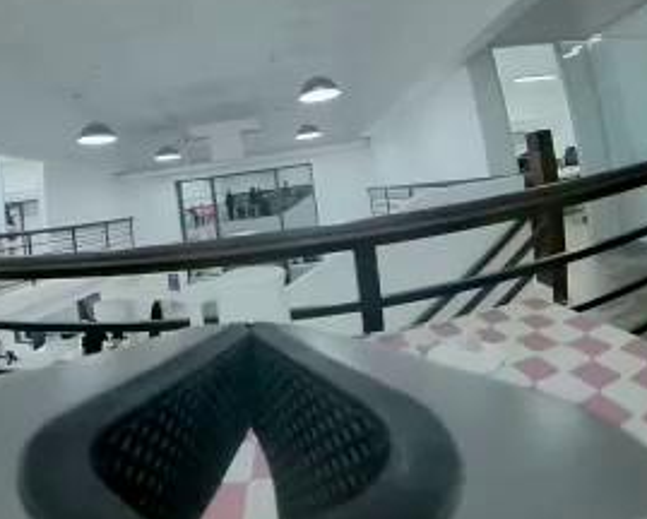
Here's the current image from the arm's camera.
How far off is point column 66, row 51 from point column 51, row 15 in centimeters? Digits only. 77
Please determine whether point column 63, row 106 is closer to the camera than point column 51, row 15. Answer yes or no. no
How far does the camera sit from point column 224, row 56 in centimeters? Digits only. 452
